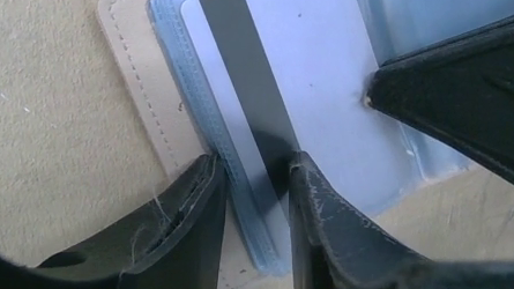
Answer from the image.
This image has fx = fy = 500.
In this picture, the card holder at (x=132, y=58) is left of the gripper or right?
It's left for the card holder at (x=132, y=58).

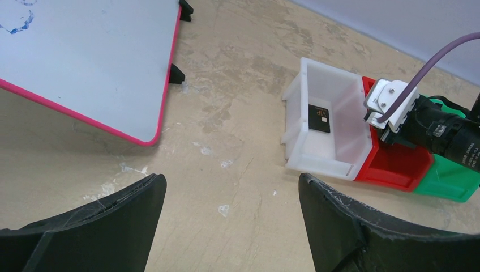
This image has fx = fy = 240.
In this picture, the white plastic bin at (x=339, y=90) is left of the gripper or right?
It's right for the white plastic bin at (x=339, y=90).

